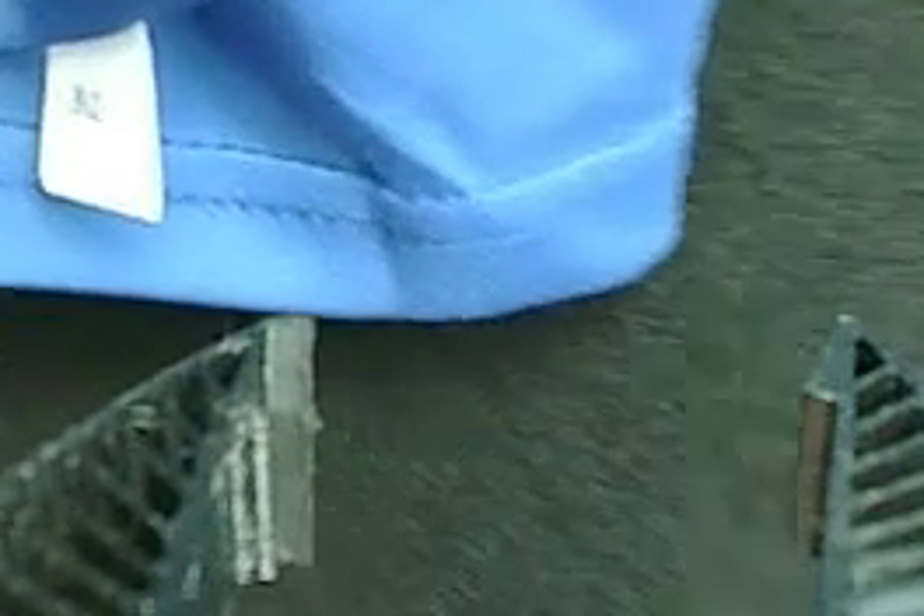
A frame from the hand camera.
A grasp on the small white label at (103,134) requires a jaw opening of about 11 mm.
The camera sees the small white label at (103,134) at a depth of 147 mm.
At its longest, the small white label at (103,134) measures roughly 16 mm.
